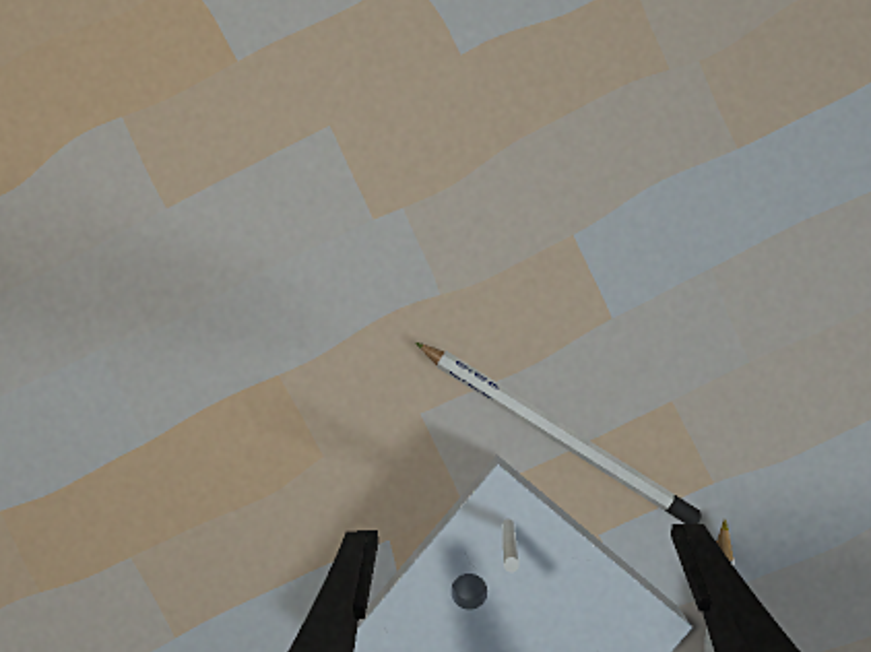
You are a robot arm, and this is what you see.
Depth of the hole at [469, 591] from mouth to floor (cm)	0.9
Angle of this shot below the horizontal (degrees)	85
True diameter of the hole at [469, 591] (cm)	1.4
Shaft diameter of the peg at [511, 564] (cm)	0.5
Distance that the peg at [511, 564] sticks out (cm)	4.4
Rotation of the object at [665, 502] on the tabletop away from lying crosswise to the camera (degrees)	32
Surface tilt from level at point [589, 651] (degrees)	0
